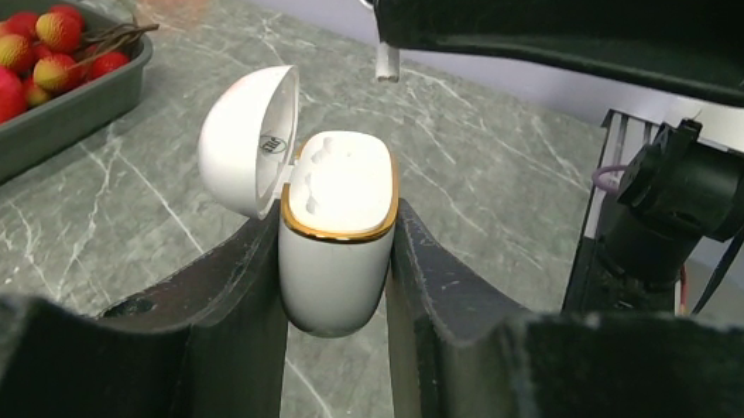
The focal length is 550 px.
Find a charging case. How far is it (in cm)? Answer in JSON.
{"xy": [336, 189], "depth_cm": 10.8}
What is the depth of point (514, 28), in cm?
11.2
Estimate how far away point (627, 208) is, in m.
0.45
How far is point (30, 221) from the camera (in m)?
0.43
